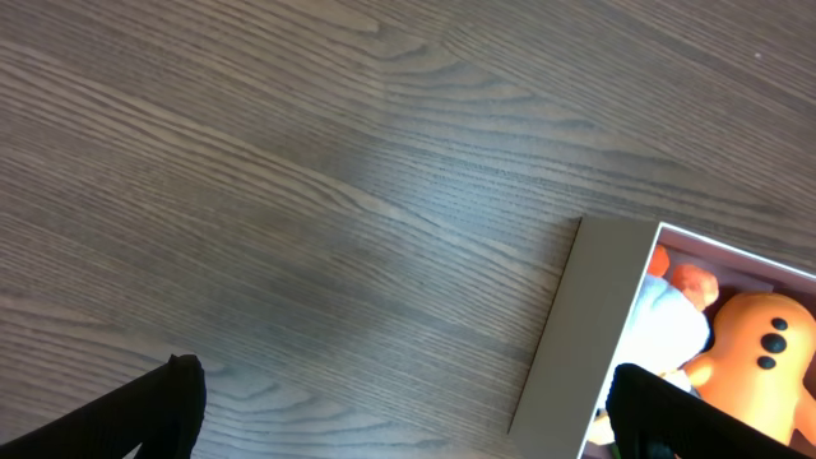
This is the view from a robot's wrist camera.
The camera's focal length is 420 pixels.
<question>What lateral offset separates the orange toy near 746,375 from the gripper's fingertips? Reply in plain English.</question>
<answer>The arm's lateral step to align the jaws with the orange toy near 746,375 is 247 mm to the right.</answer>
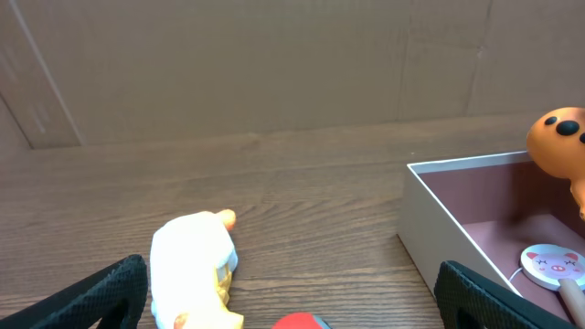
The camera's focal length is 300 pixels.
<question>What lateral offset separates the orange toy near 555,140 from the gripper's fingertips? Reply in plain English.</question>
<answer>The arm's lateral step to align the jaws with the orange toy near 555,140 is 218 mm to the right.</answer>
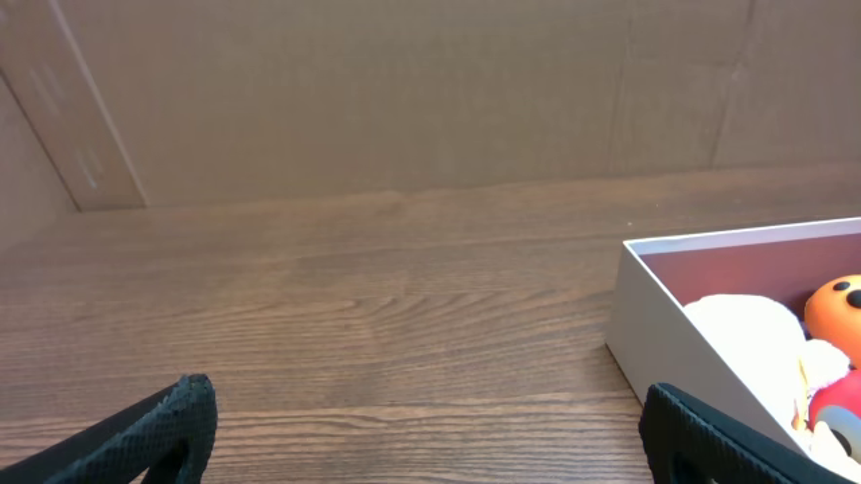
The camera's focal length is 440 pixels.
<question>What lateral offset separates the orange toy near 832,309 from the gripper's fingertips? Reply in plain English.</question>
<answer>The arm's lateral step to align the jaws with the orange toy near 832,309 is 259 mm to the right.</answer>
